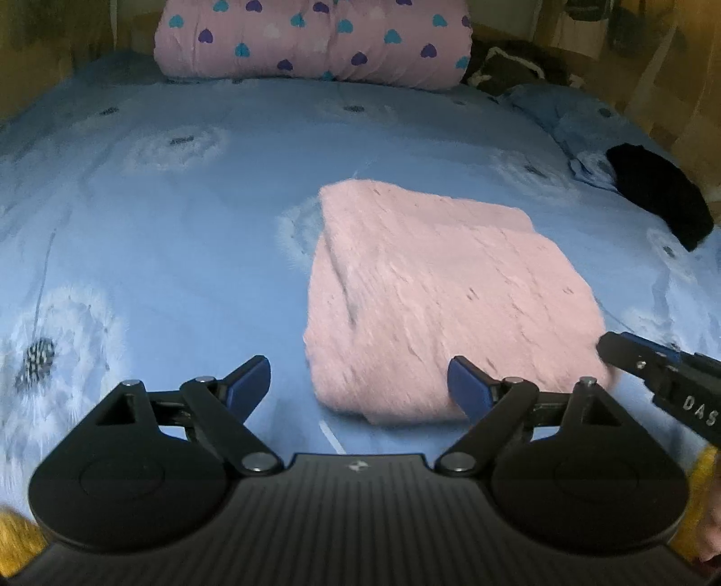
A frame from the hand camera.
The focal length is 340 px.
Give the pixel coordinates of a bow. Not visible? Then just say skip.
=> skip
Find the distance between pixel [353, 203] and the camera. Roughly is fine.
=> 28 centimeters
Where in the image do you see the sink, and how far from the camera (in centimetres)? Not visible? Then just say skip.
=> skip
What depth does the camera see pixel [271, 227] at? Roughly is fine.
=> 33 centimeters
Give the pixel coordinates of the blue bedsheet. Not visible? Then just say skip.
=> [157, 270]
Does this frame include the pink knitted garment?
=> yes
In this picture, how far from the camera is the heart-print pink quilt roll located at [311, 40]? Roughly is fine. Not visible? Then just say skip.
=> 67 centimeters
